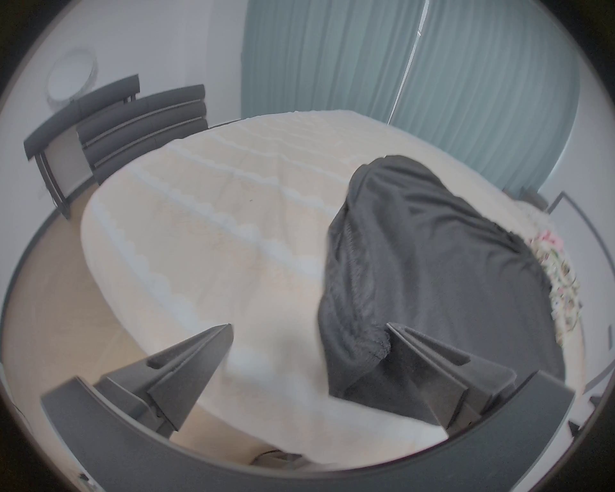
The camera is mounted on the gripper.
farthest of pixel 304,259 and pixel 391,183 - pixel 391,183
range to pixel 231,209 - 15.0 centimeters
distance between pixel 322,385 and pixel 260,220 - 13.3 centimeters
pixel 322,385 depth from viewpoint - 7.6 centimeters
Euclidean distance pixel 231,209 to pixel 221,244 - 4.4 centimeters
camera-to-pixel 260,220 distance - 14.7 centimeters
